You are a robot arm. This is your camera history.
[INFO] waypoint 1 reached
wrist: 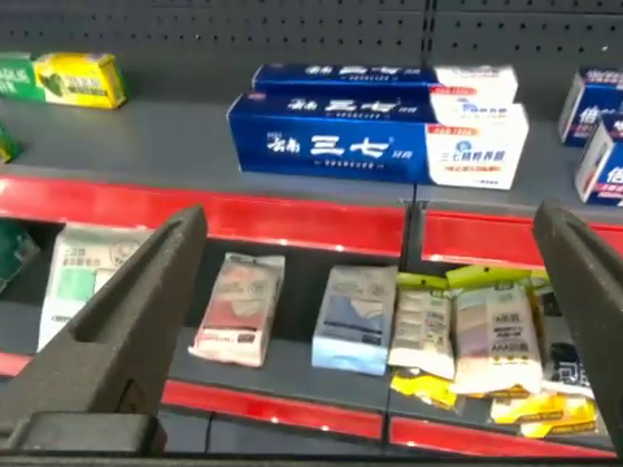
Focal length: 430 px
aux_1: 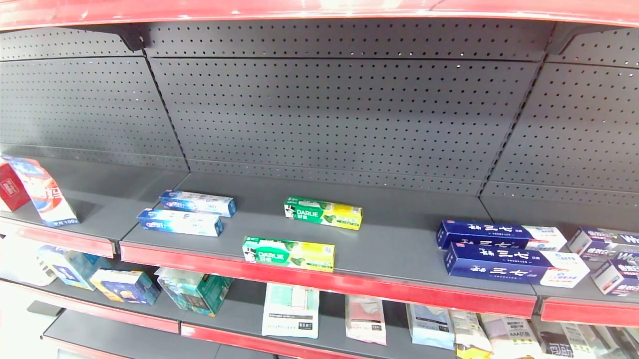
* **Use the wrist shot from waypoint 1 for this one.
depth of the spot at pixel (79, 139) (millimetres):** 439
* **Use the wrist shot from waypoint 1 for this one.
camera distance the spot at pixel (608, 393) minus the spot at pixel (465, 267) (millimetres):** -674
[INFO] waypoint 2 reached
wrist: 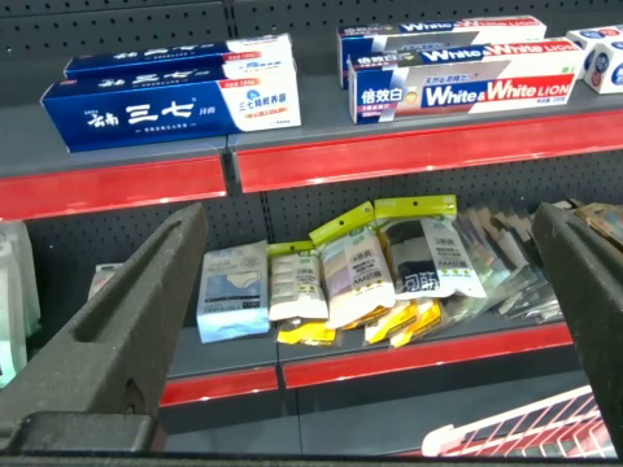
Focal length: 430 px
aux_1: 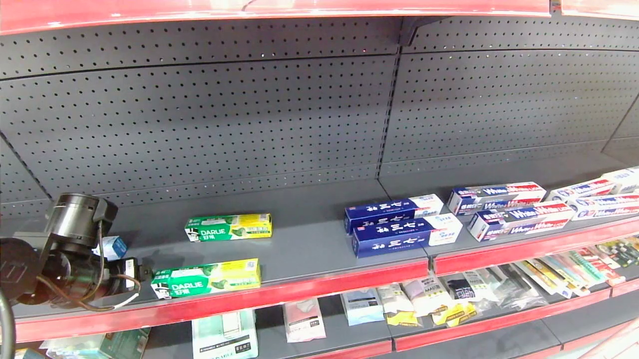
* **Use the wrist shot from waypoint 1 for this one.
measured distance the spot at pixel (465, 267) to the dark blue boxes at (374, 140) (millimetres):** 513
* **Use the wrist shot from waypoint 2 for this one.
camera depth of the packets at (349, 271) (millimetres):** 772
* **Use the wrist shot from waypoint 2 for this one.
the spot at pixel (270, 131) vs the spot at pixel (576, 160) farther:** spot at pixel (576, 160)
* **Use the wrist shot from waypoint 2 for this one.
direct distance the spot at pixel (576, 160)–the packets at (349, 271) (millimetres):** 539
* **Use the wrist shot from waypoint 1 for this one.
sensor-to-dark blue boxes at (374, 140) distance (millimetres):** 321
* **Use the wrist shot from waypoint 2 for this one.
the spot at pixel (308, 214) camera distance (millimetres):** 875
